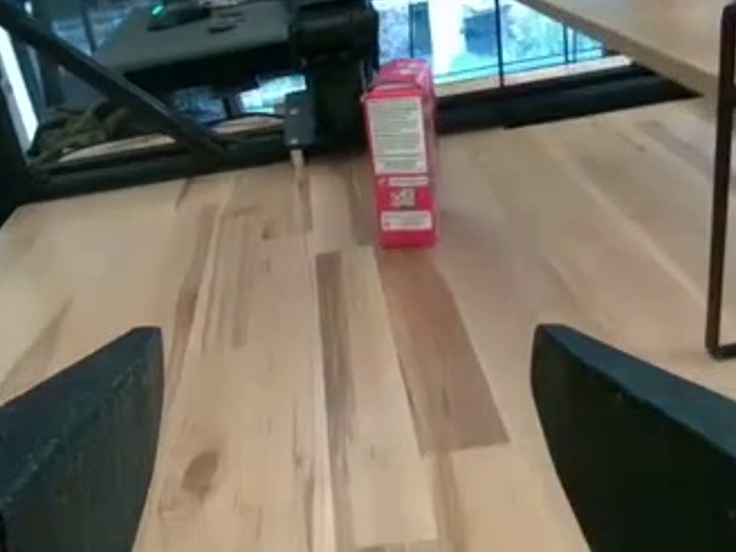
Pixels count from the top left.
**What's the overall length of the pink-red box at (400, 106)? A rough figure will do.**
I'd put the pink-red box at (400, 106) at 0.13 meters.

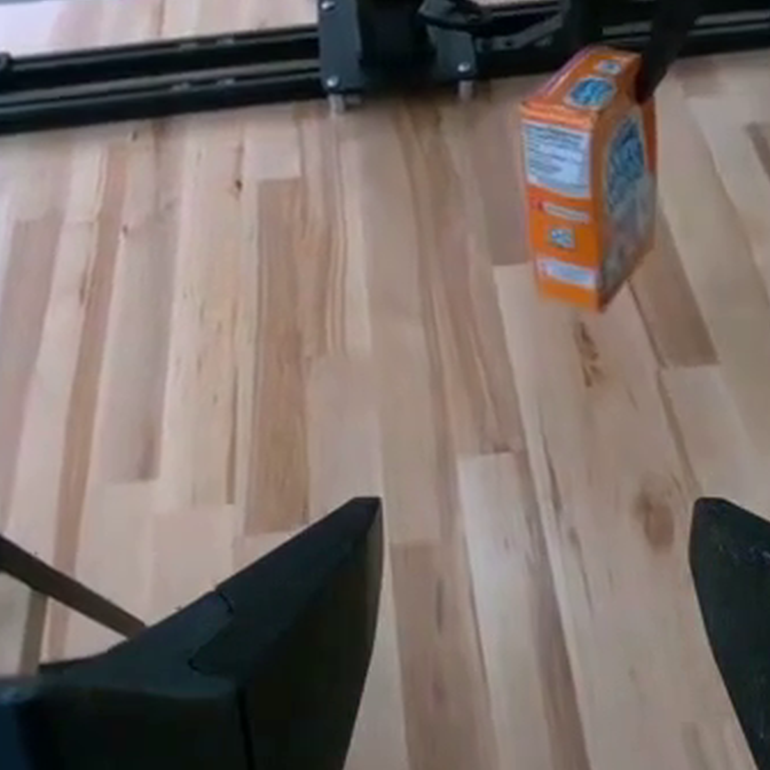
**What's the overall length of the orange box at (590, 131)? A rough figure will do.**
I'd put the orange box at (590, 131) at 0.13 meters.

